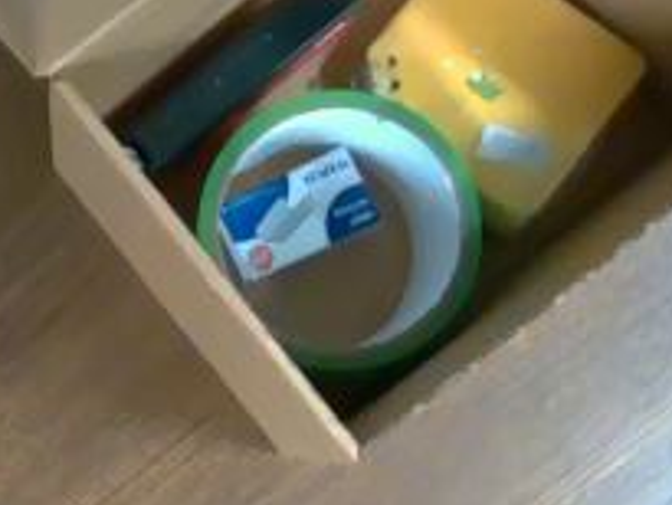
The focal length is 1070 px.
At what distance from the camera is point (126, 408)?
0.38 metres

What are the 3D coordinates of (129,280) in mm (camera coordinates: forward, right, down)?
(382, -74, 9)

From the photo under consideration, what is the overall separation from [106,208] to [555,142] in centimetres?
15.5

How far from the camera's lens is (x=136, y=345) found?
37.9 centimetres

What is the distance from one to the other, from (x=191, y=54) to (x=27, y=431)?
14.6cm

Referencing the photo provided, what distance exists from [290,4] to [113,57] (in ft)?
0.28

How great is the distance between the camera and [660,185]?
37.1 centimetres

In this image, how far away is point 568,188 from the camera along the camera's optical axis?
41.6 cm

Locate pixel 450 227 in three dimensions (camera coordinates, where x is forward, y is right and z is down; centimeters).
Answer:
(36.6, 3.4, -0.7)

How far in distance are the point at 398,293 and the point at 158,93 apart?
0.366 ft

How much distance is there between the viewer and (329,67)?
40.9 centimetres

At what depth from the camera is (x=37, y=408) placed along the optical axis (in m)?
0.37

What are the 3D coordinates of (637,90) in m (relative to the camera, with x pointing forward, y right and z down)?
(0.429, 0.103, -0.056)

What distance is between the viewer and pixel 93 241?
0.38 m

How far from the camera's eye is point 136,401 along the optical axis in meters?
0.38

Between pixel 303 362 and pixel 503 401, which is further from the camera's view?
pixel 503 401

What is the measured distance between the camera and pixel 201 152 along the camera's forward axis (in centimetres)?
39.1

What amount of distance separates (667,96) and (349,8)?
12.1 centimetres

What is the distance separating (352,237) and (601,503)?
5.21 inches
